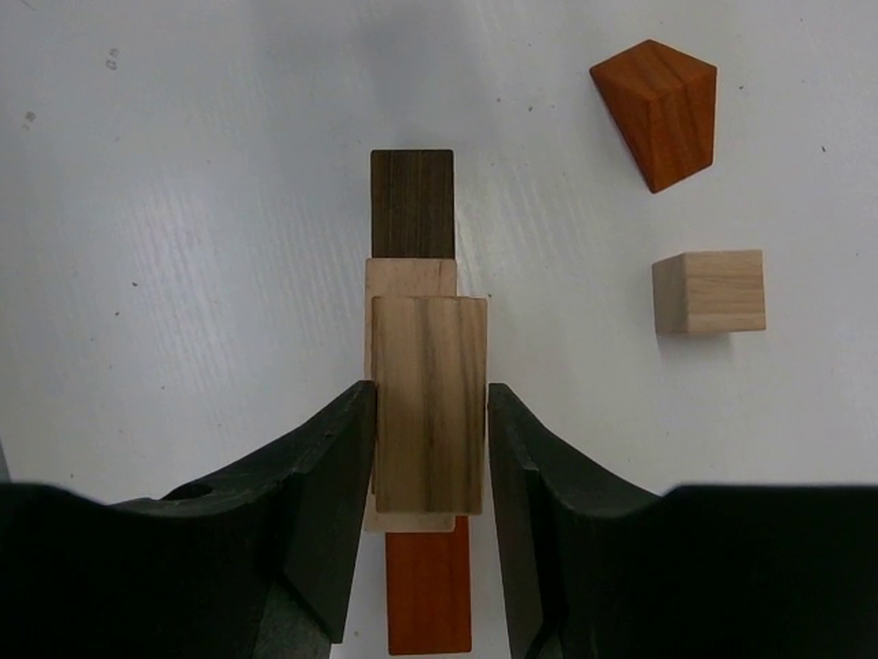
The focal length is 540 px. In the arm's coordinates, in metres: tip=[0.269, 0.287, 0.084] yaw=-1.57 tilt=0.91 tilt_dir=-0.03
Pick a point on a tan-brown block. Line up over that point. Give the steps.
Tan-brown block: pixel (705, 291)
Going straight down, the gripper lands at: (430, 394)
Error right in the image ≈ 0.098 m
Error up in the image ≈ 0.033 m
Image right, in the arm's axes = (cos(yaw), sin(yaw)) = (cos(-1.57), sin(-1.57)) = (0.001, -1.000)
Image up, in the arm's axes = (-sin(yaw), cos(yaw)) = (1.000, 0.001)
Move = error right · image right + error up · image up = 0.098 · (0.001, -1.000) + 0.033 · (1.000, 0.001) = (0.033, -0.098) m
Target = tip + move = (0.269, 0.287) + (0.033, -0.098) = (0.302, 0.189) m
Length of the move = √(0.033² + (-0.098)²) = 0.103 m
Lined up to begin with (within 0.02 m)? 0.103 ≥ 0.02, so no
